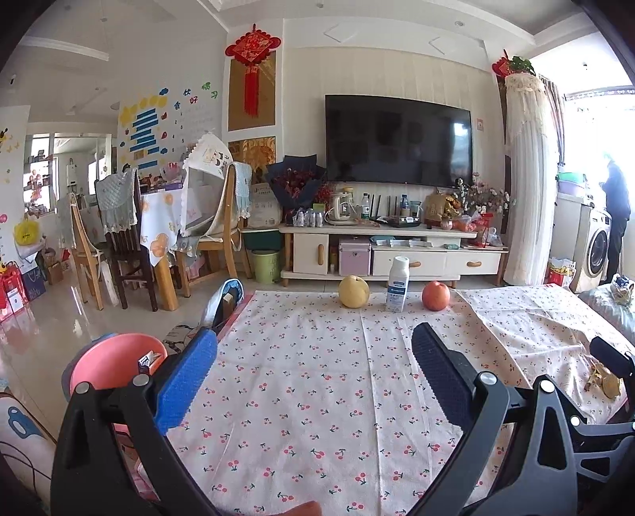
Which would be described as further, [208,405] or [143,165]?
[143,165]

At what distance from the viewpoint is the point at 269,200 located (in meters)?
1.771

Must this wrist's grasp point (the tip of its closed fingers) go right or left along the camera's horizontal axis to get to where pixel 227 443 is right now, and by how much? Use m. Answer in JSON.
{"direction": "left", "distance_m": 0.116}

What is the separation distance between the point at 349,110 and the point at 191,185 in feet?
4.173

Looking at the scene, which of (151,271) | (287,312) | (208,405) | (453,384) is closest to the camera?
(453,384)

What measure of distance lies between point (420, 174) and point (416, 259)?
675 millimetres

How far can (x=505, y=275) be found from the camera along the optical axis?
1.562 meters

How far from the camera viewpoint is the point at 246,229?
1.786 meters

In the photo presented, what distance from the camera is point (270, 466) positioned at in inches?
8.48

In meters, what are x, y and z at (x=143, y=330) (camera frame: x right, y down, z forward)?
(-1.049, 0.440, 1.181)

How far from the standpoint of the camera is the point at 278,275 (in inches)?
73.12

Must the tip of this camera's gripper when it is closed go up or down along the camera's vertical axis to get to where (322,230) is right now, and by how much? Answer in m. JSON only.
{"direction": "up", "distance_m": 0.229}

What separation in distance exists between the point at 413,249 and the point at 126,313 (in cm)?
211.1

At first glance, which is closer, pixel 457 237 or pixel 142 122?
pixel 457 237

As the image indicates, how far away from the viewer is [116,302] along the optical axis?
4.764ft

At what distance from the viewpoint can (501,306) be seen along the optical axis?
54.7cm

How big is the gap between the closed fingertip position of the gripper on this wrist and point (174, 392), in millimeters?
82

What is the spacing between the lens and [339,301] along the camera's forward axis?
25.36 inches

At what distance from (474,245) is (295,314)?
163.7 centimetres

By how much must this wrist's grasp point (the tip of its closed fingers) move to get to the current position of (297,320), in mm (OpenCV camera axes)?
(-38, 110, 428)

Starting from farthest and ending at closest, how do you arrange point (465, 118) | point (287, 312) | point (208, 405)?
point (465, 118), point (287, 312), point (208, 405)

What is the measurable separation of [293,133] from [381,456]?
1971 millimetres

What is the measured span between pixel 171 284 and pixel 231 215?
61.1 centimetres

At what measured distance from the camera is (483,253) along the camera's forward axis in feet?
5.045

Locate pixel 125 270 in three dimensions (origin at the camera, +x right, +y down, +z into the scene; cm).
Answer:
(-147.3, 9.0, 148.4)

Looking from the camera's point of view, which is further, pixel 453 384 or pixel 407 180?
pixel 407 180

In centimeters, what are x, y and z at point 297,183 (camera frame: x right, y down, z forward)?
(-11.0, -53.2, 164.2)
